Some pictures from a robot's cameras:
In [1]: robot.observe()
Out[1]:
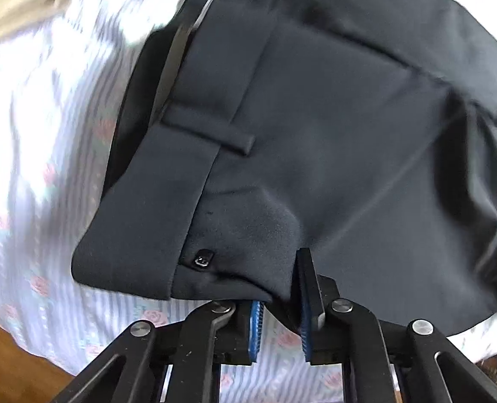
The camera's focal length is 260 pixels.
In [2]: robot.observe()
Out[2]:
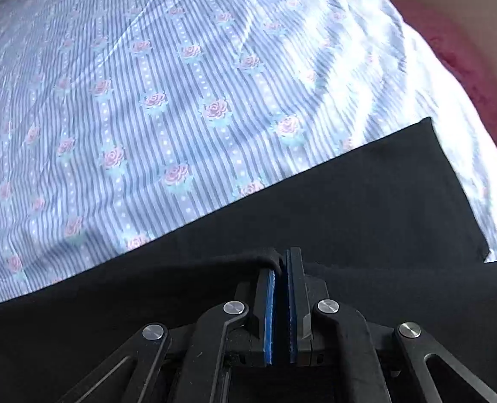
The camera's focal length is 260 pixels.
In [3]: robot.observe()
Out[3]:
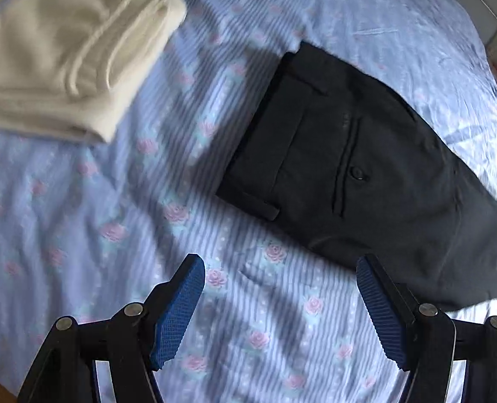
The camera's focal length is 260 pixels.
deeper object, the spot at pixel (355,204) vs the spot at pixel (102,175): The spot at pixel (355,204)
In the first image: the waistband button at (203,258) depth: 10.3 cm
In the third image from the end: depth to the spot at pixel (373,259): 14.8 cm
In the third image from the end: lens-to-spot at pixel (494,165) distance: 16.3 cm
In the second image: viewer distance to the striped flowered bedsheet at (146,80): 23.5 cm
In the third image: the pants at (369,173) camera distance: 27.8 cm
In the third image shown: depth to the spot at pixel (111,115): 19.9 cm
